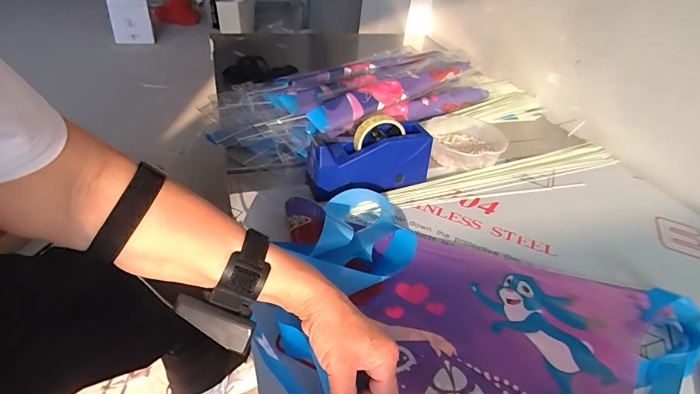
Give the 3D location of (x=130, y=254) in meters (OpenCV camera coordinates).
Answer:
(-0.169, 0.045, 0.293)

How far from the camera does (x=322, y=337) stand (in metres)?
0.319

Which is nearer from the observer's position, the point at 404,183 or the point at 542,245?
the point at 542,245

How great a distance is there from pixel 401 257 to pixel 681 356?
0.337 m

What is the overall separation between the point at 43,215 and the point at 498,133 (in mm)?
754

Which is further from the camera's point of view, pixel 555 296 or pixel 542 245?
pixel 542 245

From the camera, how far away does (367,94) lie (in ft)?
2.397

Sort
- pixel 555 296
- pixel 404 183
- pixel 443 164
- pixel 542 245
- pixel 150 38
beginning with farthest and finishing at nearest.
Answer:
pixel 150 38 → pixel 443 164 → pixel 404 183 → pixel 542 245 → pixel 555 296

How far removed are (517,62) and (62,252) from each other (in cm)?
117.7

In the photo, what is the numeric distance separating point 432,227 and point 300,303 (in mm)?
317

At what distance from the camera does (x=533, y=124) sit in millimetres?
906

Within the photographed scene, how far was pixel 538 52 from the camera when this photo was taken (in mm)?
1023

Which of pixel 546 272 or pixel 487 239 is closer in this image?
pixel 546 272

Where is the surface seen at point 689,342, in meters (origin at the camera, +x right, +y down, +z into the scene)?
(0.404, 0.173, 0.452)

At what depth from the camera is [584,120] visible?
851mm

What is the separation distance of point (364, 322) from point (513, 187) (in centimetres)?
47.8

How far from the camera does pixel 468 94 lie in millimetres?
922

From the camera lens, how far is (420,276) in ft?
1.669

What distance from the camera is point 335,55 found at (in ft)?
5.325

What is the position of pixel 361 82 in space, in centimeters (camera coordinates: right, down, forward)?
(2.4, -23.5, 77.9)

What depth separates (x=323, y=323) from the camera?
1.049ft

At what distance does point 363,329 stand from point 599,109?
789 mm

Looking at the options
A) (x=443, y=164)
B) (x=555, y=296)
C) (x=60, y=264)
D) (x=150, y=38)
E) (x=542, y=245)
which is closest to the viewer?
(x=60, y=264)
